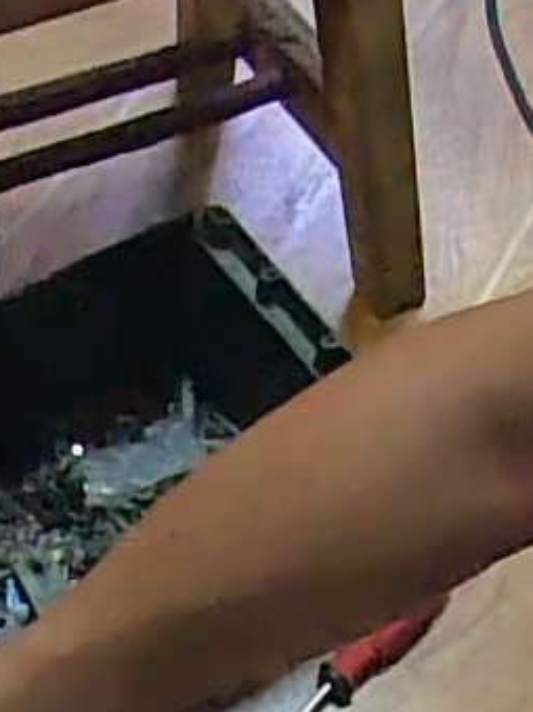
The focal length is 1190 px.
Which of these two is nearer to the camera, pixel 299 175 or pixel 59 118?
pixel 59 118

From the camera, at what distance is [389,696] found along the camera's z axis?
62.7 centimetres

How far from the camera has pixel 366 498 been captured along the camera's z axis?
38.7 centimetres

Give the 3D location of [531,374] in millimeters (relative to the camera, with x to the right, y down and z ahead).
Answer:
(80, 6, 372)

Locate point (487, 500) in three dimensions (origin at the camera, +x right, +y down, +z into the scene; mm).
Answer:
(69, 46, 382)

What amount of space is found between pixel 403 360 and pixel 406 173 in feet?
1.300

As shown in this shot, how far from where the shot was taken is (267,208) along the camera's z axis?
88.1 centimetres

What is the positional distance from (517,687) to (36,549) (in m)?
0.267

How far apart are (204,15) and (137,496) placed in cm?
30.5

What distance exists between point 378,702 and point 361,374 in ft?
0.948

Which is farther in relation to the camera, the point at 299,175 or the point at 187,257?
the point at 299,175

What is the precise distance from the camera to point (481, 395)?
37.5 cm

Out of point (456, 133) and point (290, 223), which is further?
point (456, 133)

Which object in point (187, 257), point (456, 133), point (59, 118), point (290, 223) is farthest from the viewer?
point (456, 133)

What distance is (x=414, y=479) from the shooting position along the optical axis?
38.2 cm

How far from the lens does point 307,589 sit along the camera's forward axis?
397 millimetres

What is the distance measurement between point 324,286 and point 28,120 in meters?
0.228

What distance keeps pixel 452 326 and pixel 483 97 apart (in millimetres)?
727

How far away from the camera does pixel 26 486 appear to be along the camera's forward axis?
2.139 ft

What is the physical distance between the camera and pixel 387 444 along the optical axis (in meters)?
0.384

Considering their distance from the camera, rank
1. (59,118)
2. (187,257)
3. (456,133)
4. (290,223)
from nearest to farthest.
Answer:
(187,257), (59,118), (290,223), (456,133)

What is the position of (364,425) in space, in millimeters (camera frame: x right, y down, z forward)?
(31, 23, 388)

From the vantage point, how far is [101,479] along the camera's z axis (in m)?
0.652
